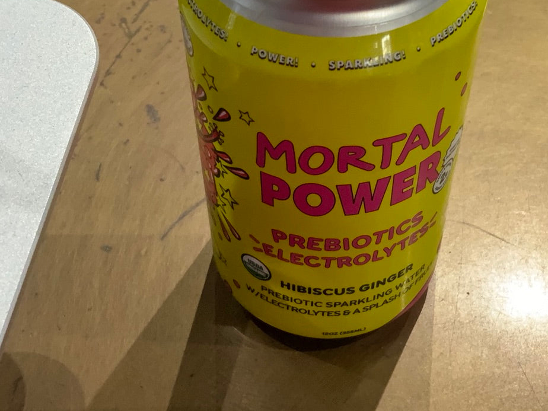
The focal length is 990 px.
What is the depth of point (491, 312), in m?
0.36
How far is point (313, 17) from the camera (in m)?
0.24
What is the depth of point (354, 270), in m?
0.30
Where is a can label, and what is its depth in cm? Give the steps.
Position in the image: (327, 155)
Edge pixels: (321, 334), (331, 40)
Span in pixels = sqrt((331 - 321)^2 + (334 - 40)^2) = 294 px
Actual span: about 8.0 cm
Depth = focal length * actual span / span in pixels = 990 * 8.0 / 294 = 26.9 cm
